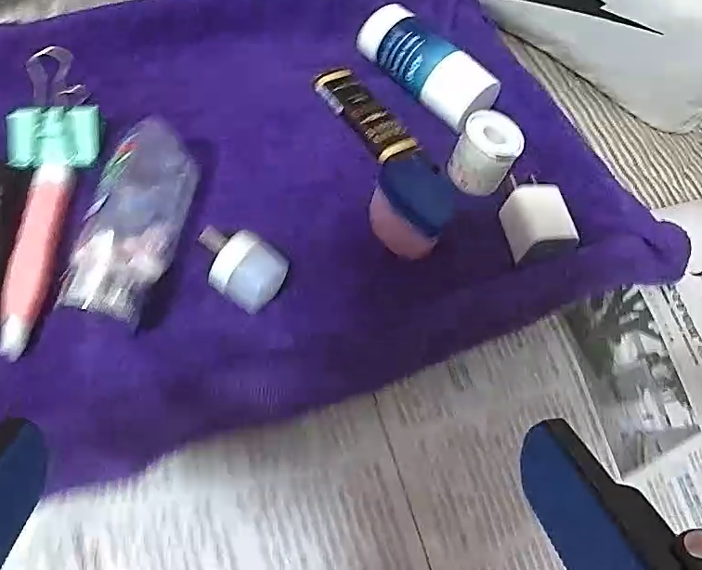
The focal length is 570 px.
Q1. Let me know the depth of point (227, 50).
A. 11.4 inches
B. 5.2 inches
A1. A

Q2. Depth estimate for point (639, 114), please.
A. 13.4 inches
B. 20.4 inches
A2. A

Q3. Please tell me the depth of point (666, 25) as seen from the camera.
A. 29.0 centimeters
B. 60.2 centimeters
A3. A

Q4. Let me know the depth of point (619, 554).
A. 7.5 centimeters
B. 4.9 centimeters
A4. A

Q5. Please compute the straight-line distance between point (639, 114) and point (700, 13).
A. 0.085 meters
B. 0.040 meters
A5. A

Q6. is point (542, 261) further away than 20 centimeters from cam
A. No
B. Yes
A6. B

